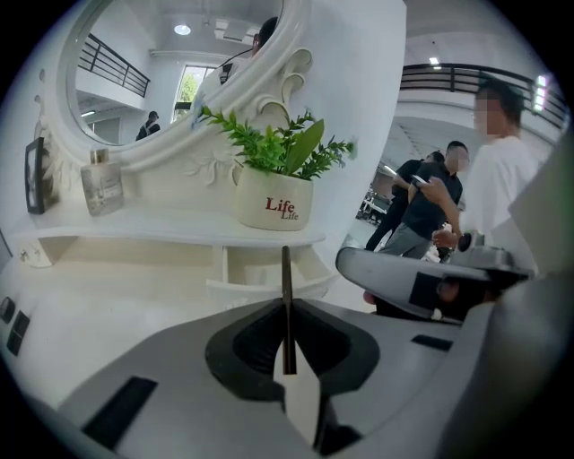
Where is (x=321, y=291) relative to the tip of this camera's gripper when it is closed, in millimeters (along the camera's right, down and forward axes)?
(40, 30, 63)

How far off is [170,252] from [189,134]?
214 millimetres

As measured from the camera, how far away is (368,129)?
0.318 metres

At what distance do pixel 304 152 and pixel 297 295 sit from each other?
18.7cm

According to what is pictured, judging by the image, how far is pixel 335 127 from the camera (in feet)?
0.921

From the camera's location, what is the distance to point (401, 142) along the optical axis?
2.612 m

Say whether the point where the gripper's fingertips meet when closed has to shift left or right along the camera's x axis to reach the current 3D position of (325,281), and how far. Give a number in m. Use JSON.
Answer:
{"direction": "right", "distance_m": 0.042}

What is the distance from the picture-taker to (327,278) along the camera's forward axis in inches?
6.66

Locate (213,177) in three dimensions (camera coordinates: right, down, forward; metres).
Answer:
(-0.134, -0.099, 0.220)

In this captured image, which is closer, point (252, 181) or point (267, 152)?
point (267, 152)

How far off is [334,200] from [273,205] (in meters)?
0.301

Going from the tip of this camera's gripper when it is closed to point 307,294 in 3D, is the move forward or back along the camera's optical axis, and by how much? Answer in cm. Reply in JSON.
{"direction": "forward", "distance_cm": 5.0}

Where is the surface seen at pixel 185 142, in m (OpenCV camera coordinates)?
(-0.161, -0.141, 0.163)

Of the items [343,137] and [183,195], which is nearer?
[183,195]

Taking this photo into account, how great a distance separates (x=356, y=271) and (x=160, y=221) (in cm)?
23.2

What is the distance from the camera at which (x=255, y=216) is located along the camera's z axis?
0.579 ft

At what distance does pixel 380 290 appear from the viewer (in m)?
0.072

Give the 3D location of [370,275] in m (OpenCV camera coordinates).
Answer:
(0.057, 0.030, 0.080)

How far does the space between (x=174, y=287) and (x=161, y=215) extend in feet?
0.361

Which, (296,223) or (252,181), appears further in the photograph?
(296,223)

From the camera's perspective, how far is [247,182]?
6.52 inches

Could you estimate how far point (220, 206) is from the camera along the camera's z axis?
0.247 meters

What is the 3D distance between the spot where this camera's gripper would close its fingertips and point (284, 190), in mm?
121

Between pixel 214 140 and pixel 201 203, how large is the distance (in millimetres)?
119

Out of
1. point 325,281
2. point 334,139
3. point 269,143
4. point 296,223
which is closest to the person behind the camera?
point 269,143

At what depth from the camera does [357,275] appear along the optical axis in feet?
0.291

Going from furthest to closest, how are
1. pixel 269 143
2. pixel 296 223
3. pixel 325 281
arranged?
pixel 296 223 → pixel 325 281 → pixel 269 143
